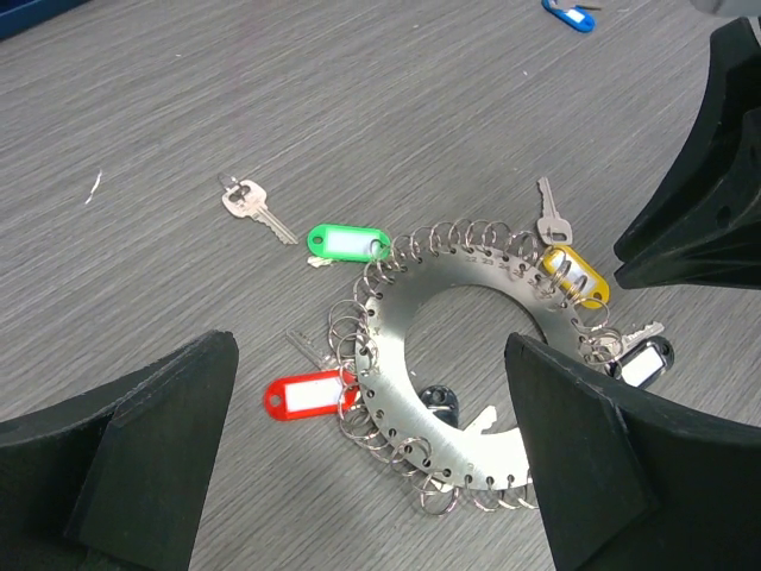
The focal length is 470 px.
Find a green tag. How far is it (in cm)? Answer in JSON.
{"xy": [328, 240], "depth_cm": 27.1}
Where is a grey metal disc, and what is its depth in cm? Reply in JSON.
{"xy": [482, 457], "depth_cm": 24.3}
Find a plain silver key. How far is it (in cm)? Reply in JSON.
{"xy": [555, 232], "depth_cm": 30.2}
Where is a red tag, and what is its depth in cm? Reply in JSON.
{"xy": [310, 395], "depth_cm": 24.0}
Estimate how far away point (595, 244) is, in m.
0.30
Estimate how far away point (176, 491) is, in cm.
10.5
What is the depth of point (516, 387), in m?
0.14
